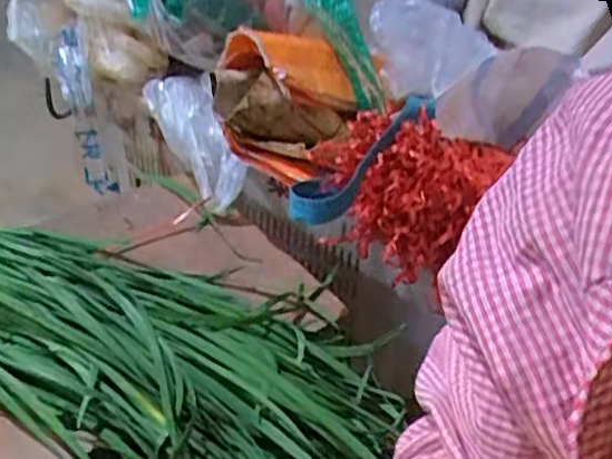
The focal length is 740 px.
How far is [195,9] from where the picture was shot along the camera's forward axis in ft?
2.695

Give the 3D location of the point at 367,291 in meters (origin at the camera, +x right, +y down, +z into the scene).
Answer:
(0.074, 0.075, 0.896)

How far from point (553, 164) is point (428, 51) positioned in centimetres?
49.8

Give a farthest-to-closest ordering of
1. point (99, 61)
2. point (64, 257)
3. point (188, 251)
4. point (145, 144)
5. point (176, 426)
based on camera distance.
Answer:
point (145, 144) → point (99, 61) → point (188, 251) → point (64, 257) → point (176, 426)

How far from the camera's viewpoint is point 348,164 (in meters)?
0.680

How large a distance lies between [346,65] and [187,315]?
0.308 metres

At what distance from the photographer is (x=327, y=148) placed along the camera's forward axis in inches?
28.39

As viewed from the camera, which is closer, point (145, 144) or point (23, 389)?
point (23, 389)

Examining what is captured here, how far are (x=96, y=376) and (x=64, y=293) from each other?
85 mm

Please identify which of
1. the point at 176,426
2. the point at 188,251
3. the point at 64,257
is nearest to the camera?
the point at 176,426

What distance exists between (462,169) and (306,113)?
0.165 meters

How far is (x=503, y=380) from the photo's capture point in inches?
11.06

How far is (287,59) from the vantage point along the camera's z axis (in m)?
0.720

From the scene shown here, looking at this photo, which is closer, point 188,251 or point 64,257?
point 64,257

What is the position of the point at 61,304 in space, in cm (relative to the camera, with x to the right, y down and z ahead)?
(-21.6, 6.7, 64.8)

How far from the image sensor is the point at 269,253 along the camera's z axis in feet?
2.653

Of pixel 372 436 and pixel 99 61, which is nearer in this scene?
pixel 372 436

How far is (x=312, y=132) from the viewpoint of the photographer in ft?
2.439

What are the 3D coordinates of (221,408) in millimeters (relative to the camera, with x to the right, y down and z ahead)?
(-71, 149, 616)

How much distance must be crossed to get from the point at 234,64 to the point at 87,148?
10.40 inches

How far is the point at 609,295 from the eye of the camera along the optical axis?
0.230m

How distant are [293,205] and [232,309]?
0.119 metres

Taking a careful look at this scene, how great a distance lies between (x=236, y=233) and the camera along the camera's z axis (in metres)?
0.831
